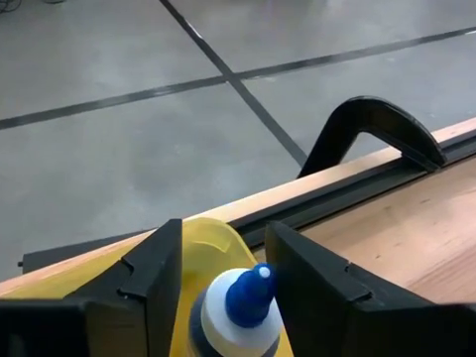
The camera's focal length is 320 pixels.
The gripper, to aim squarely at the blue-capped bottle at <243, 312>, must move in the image down.
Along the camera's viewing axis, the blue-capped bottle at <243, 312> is four inches out.
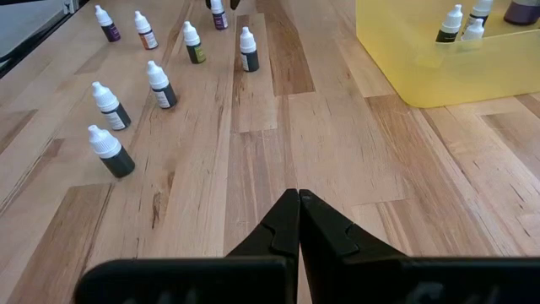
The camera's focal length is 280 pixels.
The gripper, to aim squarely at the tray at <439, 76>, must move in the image up.
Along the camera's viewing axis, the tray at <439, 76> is nine inches out.
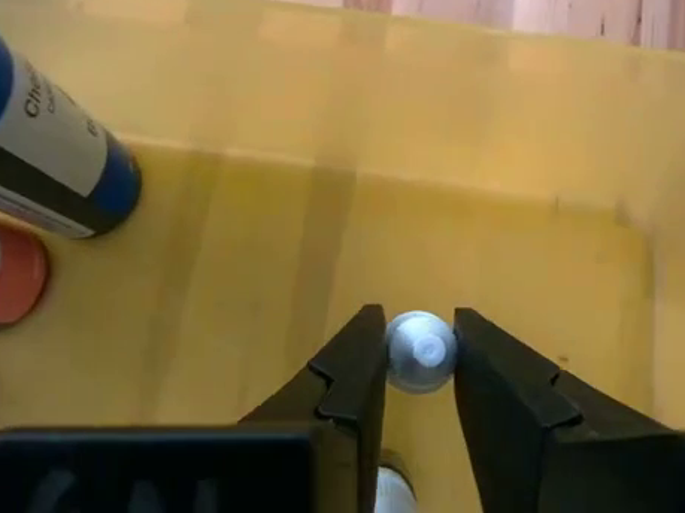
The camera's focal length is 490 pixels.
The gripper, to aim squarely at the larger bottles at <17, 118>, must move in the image up.
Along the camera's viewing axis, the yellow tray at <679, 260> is six inches out.
